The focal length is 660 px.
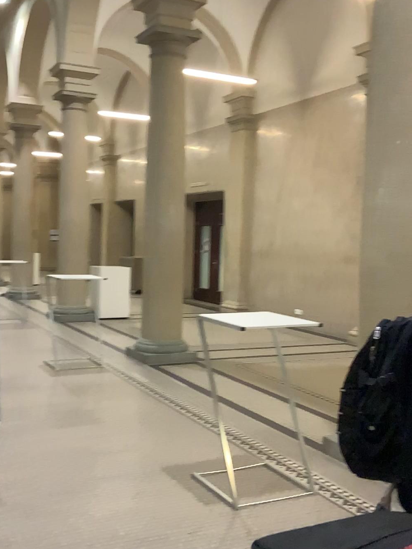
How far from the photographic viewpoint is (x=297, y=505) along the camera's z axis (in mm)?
3977

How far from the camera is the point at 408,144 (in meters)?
4.54

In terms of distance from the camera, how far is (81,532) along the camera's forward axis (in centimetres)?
354

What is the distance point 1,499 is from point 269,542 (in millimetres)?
3398

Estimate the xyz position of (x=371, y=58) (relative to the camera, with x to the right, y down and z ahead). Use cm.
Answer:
(116, -152, 460)

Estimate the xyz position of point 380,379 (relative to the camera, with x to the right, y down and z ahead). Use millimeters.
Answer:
(462, 276, 1752)

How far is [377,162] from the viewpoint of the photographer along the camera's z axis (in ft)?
15.0

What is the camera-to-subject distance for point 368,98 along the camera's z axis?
15.2ft

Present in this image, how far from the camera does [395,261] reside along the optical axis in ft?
15.1

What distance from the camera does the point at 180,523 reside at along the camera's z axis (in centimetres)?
370

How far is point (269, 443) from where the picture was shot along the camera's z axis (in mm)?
4782

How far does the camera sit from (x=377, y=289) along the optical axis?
15.2 feet

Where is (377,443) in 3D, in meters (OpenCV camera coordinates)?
(0.45, 0.44, 1.74)

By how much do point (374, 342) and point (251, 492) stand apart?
264 cm
